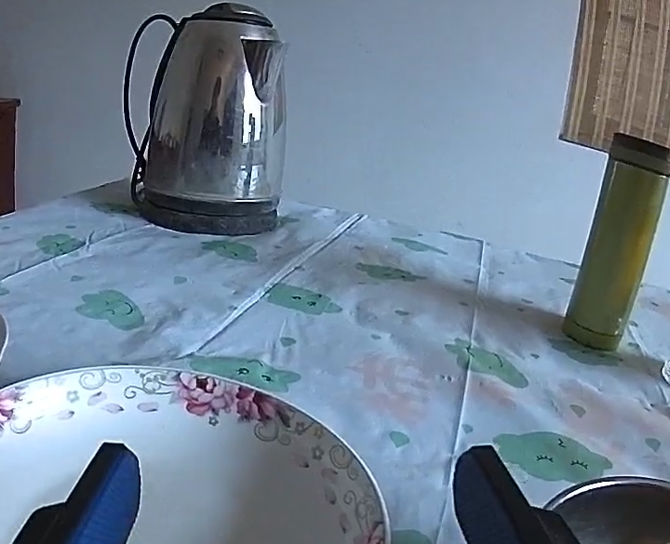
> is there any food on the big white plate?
no, the part of it in view is empty.
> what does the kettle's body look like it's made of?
it looks like shiny stainless steel.
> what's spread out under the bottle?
a patterned tablecloth
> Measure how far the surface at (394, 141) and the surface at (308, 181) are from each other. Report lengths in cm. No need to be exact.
32
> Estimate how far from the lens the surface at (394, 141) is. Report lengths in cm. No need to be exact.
178
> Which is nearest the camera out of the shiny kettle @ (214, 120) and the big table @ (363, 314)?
big table
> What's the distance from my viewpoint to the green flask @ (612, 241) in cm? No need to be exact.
45
